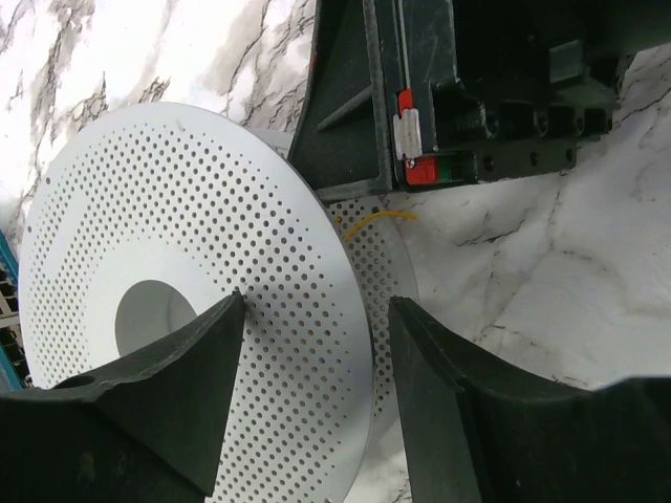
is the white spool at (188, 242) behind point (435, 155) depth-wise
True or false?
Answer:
True.
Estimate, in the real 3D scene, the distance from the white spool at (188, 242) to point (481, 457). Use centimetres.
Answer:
Roughly 13.2 centimetres.
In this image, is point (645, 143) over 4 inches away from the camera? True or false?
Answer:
True.
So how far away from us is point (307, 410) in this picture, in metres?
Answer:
Roughly 0.146 metres.
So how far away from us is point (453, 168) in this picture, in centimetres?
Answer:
Roughly 8.7 centimetres.
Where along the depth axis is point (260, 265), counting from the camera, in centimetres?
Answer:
Roughly 14.7 centimetres.
